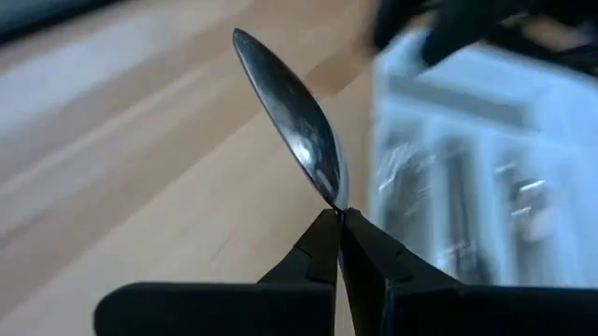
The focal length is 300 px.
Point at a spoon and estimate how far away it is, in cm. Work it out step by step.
Location: (297, 122)
Opposite edges: (275, 128), (317, 102)
Size in the image = sqrt((317 - 275)**2 + (128 - 102)**2) = 49 px
Physical size ~ 1.7 cm
Depth = focal length * physical size / size in the image = 300 * 1.7 / 49 = 10.4 cm
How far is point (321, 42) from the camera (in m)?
0.415
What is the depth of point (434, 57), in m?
0.125
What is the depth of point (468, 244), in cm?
27.2
